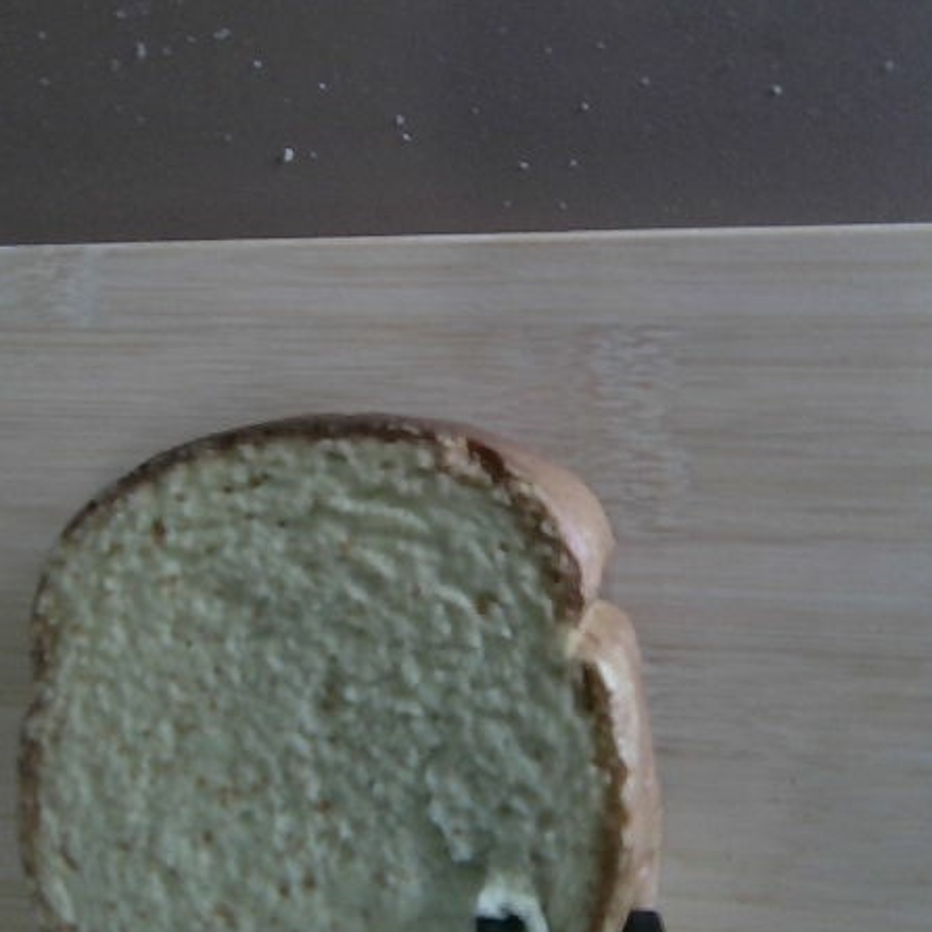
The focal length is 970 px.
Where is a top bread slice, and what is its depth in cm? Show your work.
Location: (339, 715)
Endpoints: (36, 683), (640, 683)
Apparent span = 640 - 36 = 604 px
Actual span: about 9.7 cm
Depth = focal length * actual span / apparent span = 970 * 9.7 / 604 = 15.6 cm
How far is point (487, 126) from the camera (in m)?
0.194
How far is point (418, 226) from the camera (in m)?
0.196
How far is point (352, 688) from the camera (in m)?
0.147
